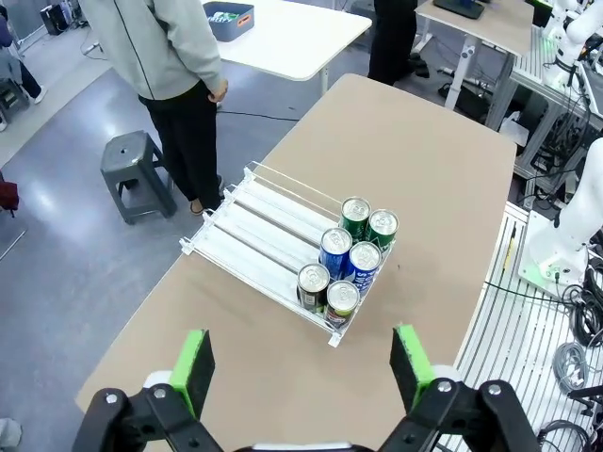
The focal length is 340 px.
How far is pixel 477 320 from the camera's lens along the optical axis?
0.744 metres

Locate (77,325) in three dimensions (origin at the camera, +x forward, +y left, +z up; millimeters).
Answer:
(1484, 1203, -517)

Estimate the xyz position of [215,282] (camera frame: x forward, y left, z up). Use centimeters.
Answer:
(66.8, 17.7, -11.0)

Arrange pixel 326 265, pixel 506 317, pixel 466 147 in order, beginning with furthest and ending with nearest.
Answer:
pixel 466 147
pixel 506 317
pixel 326 265

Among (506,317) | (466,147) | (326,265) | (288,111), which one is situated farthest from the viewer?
(288,111)

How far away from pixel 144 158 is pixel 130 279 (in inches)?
25.06

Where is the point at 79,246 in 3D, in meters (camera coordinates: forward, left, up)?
(1.731, 1.339, -0.105)

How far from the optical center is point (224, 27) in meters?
1.131

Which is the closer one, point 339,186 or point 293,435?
point 293,435

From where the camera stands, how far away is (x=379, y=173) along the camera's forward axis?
80.6 centimetres

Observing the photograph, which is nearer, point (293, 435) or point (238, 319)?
point (293, 435)

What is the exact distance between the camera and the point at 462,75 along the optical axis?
5.182ft

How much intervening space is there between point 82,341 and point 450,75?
3282mm

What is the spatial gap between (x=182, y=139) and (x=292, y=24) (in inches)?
25.96

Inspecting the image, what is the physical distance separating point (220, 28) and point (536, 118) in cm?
189.9

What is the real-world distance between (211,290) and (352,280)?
11.20 inches

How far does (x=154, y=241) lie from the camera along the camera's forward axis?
1.747 m

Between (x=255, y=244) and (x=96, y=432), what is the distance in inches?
25.05

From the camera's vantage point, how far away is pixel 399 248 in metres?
0.703

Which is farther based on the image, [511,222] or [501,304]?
[511,222]

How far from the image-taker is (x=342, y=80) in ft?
3.318

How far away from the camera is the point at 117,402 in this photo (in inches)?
3.41

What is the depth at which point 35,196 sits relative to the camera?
194.5 cm
